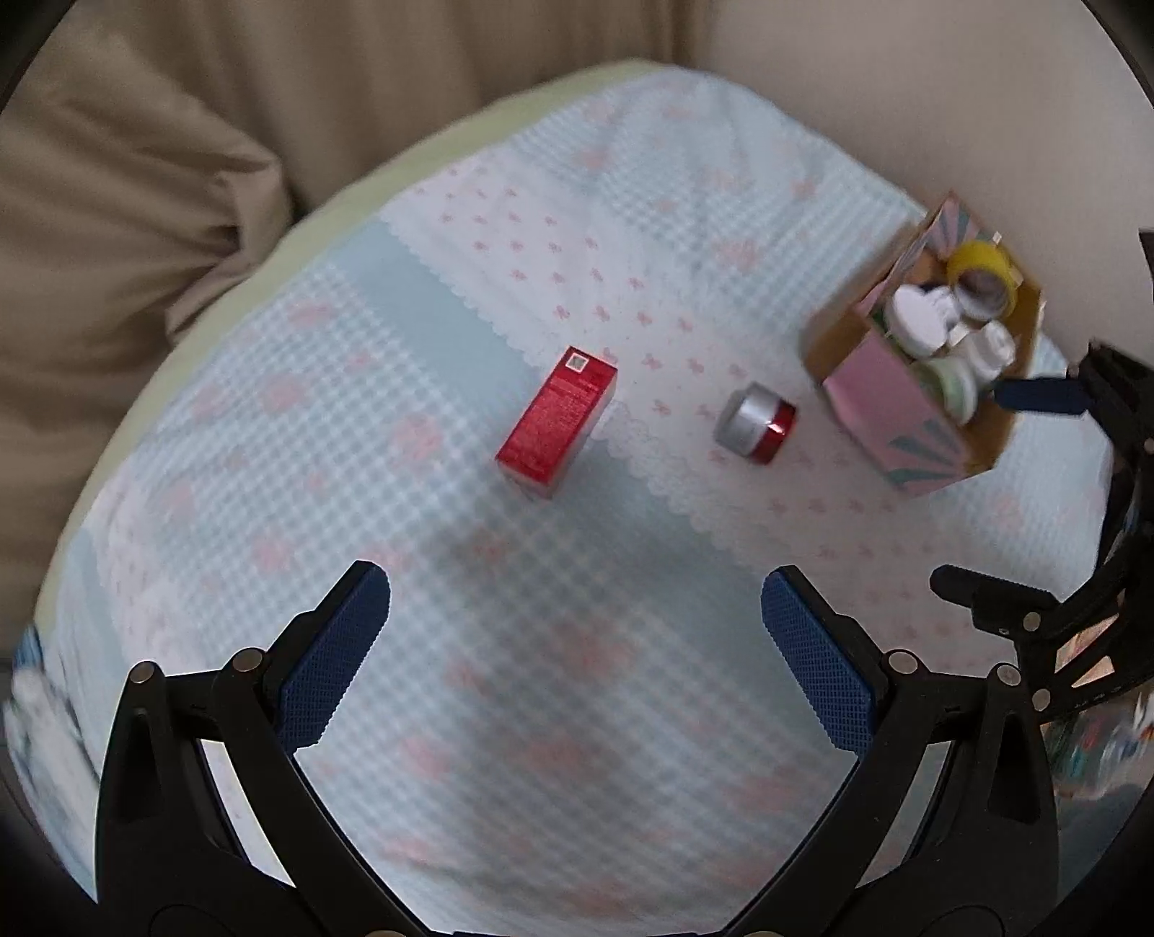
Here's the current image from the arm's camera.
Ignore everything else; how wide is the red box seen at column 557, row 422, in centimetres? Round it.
roughly 5 centimetres
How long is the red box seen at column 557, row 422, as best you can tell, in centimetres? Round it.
around 11 centimetres
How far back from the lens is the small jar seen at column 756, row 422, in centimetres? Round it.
It's roughly 30 centimetres from the lens.
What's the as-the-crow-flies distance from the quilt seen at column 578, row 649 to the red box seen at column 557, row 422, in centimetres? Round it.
Close to 16 centimetres.
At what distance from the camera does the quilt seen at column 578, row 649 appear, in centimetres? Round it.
It's about 29 centimetres away.
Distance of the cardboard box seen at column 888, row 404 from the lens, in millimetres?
The depth is 287 millimetres.
